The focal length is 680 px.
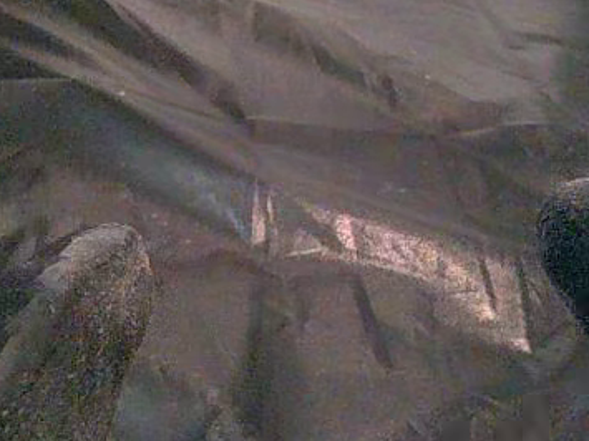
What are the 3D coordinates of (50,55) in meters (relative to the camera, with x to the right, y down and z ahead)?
(-0.108, -0.073, 0.292)

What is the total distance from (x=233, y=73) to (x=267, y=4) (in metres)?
0.077

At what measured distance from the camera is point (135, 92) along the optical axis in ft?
0.947

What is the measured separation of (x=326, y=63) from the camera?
34.2 centimetres

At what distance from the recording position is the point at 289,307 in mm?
231

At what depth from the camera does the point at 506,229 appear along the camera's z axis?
0.928ft

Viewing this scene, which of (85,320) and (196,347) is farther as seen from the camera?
(196,347)

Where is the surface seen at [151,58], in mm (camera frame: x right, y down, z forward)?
(-67, -76, 310)

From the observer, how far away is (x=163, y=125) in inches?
10.95

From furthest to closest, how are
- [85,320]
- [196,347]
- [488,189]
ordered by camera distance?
1. [488,189]
2. [196,347]
3. [85,320]

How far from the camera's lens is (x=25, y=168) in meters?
0.243

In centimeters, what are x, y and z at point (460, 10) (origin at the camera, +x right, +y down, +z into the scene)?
(10.9, -13.7, 42.9)

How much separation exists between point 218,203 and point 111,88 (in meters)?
0.078

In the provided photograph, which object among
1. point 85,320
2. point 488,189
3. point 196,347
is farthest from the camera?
point 488,189

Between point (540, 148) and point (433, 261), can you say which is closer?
point (433, 261)

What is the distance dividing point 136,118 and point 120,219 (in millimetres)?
57

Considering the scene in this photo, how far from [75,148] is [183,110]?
0.172 ft

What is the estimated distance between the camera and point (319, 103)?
1.037 feet

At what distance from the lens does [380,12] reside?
40.0cm

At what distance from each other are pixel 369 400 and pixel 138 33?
0.679 feet

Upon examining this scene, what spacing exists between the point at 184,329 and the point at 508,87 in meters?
0.243

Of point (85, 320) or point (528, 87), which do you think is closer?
point (85, 320)

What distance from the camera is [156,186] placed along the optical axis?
0.254 metres
